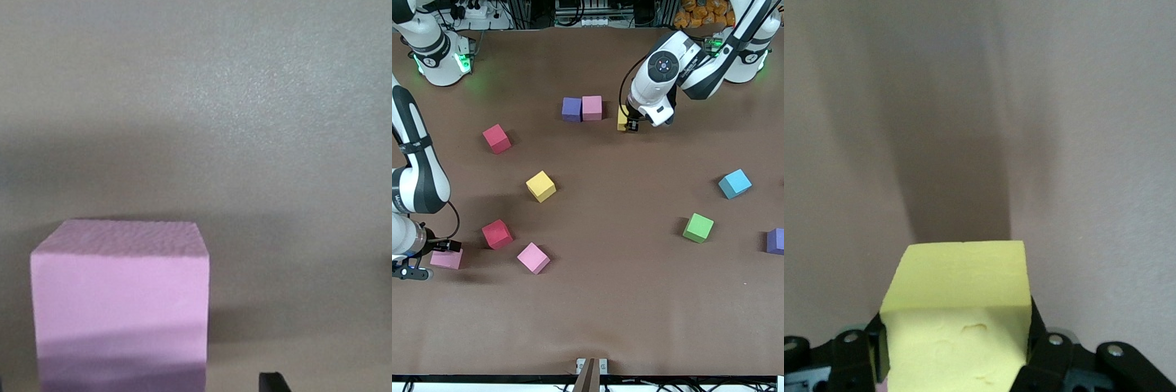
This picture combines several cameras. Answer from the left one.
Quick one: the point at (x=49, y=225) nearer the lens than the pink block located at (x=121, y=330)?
No
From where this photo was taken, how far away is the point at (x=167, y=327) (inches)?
5.7 in
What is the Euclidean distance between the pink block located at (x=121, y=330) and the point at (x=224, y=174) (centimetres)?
8.7 cm
